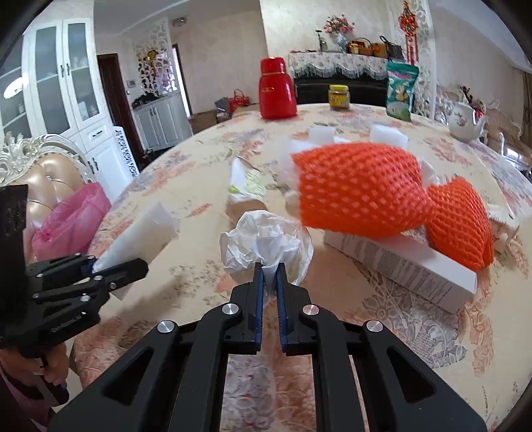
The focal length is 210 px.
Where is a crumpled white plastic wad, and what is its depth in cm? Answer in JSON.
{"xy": [266, 239], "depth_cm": 12.9}
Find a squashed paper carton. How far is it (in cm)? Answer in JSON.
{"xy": [246, 189], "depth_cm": 23.3}
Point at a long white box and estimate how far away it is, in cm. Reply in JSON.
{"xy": [402, 262], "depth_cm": 14.1}
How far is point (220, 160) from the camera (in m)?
0.419
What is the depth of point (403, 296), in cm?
14.5
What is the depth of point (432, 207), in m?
0.125
